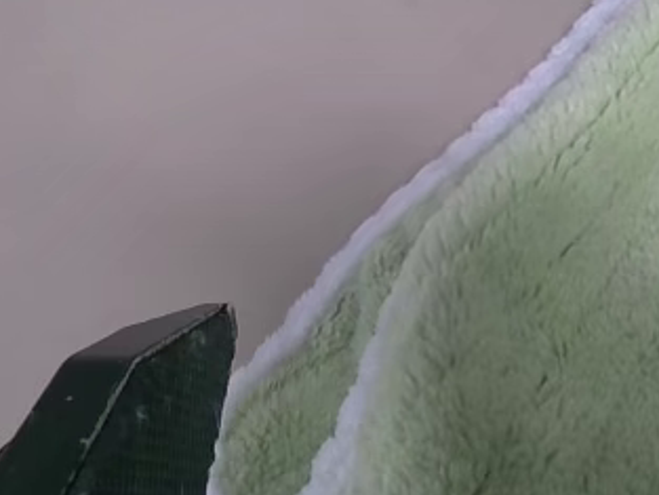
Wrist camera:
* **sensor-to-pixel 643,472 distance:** 10.9 centimetres
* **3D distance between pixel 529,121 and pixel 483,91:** 2.8 centimetres
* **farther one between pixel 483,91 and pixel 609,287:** pixel 483,91
